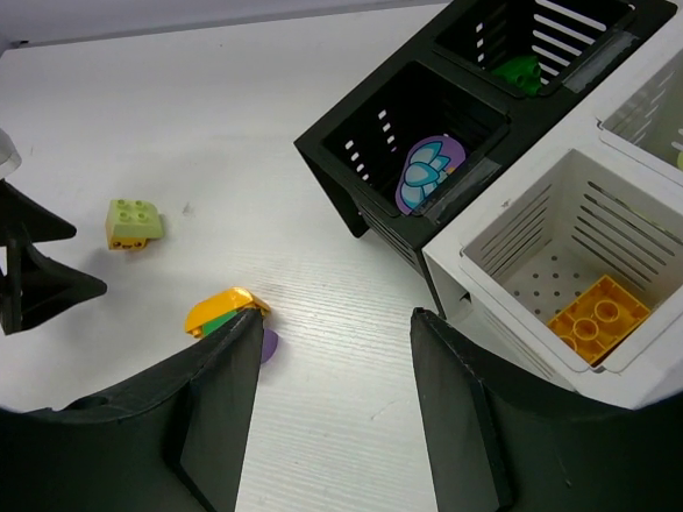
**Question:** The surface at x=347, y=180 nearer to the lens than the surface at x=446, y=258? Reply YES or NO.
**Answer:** NO

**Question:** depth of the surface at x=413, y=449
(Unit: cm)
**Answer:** 30.6

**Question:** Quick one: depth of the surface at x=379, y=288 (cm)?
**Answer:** 36.1

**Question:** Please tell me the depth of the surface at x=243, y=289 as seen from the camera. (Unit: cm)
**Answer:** 36.4

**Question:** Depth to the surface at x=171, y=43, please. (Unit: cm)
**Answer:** 58.5

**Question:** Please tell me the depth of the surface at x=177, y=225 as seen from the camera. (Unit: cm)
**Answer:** 45.2

